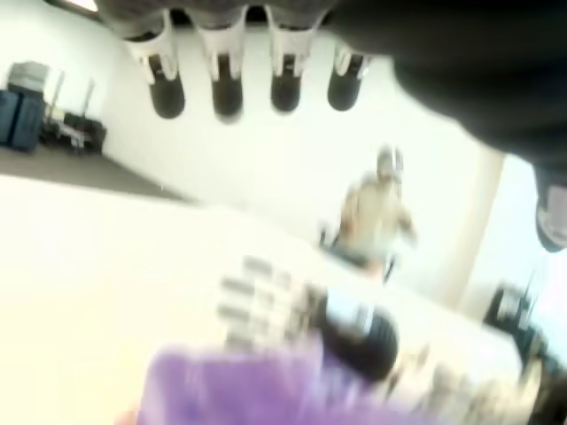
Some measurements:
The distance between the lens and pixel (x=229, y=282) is 18.8in.
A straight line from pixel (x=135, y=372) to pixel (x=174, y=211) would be 23.7in long.
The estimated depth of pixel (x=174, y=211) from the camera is 31.2in.
